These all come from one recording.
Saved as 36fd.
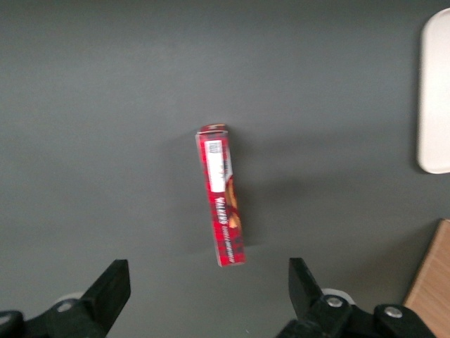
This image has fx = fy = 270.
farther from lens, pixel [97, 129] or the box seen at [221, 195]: pixel [97, 129]
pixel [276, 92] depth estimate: 455 millimeters
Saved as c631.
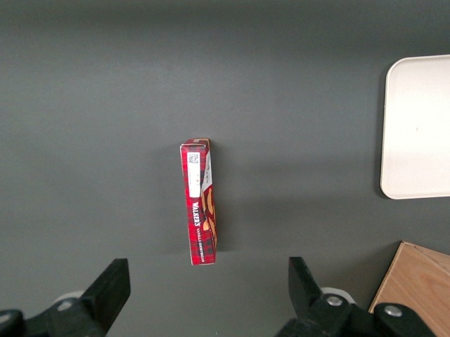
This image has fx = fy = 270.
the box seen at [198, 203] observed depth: 440 millimeters
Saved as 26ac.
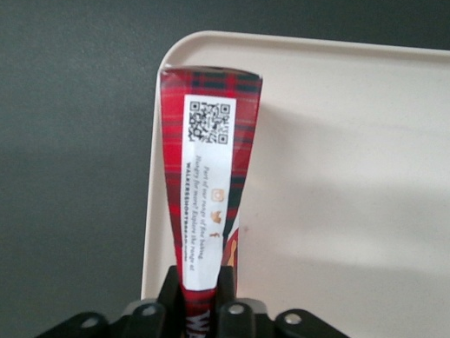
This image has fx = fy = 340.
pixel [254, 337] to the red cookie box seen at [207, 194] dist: 48 millimeters
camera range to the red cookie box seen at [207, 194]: 118 millimeters
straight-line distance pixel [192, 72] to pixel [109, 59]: 148 millimeters
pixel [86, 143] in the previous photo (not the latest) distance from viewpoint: 528 millimeters
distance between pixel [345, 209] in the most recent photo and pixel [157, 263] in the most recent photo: 139 millimeters
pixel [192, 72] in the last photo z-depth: 111 millimeters
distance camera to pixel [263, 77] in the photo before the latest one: 500 millimeters
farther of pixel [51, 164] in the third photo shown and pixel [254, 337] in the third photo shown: pixel [51, 164] in the third photo shown
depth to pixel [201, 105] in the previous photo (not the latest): 511 millimeters
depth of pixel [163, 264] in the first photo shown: 539 millimeters
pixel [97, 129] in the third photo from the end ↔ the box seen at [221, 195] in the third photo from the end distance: 254 millimeters
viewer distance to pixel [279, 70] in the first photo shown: 446 millimeters
